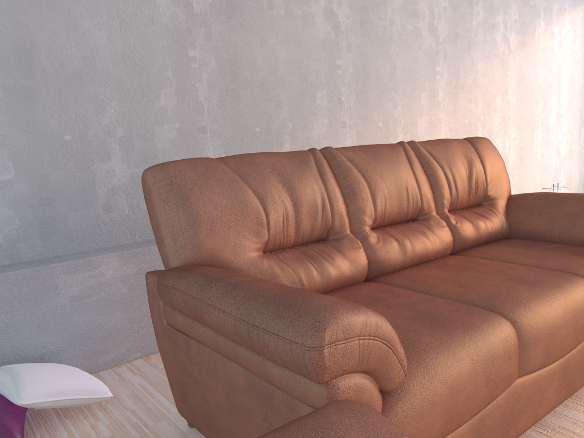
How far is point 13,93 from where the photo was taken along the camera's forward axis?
2162 mm

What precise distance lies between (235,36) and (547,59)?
11.8ft

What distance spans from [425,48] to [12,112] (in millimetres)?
2875

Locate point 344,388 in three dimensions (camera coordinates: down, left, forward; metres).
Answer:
(0.35, -0.11, 1.05)

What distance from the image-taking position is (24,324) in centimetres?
211

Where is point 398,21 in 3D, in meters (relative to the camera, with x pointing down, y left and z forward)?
(-1.41, -0.76, 3.60)

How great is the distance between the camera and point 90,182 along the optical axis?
2.39 m

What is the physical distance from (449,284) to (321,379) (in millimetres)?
960

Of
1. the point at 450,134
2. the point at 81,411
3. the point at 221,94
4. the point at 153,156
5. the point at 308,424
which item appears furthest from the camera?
the point at 450,134

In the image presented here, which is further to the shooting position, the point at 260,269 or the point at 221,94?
the point at 221,94

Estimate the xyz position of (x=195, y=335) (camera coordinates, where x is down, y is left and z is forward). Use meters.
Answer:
(0.34, 0.28, 1.46)

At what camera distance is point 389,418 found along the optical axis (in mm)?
1151

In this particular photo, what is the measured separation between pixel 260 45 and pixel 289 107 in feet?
1.29

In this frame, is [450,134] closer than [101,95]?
No

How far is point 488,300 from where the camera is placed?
5.39 ft

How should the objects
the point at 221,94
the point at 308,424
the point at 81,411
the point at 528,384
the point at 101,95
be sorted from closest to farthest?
the point at 308,424
the point at 528,384
the point at 81,411
the point at 101,95
the point at 221,94

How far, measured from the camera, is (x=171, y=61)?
2583 millimetres

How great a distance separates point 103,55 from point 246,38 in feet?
2.70

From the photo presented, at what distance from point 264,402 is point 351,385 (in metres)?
0.28

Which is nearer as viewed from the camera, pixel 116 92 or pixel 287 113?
pixel 116 92

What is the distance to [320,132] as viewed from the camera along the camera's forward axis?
10.7 feet

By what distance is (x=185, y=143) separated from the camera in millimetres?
2672

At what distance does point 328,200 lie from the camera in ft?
6.38
